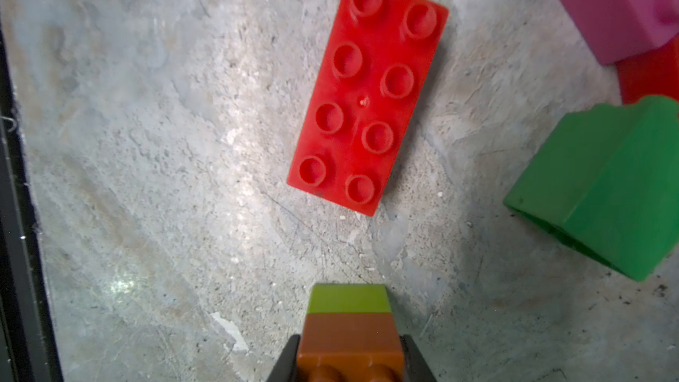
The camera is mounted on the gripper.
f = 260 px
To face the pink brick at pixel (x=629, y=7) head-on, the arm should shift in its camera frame up.
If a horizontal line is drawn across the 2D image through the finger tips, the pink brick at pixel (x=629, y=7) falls above it.
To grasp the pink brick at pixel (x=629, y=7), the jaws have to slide right.
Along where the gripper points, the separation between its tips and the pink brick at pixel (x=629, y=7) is 33 mm.
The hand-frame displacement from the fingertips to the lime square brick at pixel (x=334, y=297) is 5 mm to the left, 9 mm up and 15 mm forward.
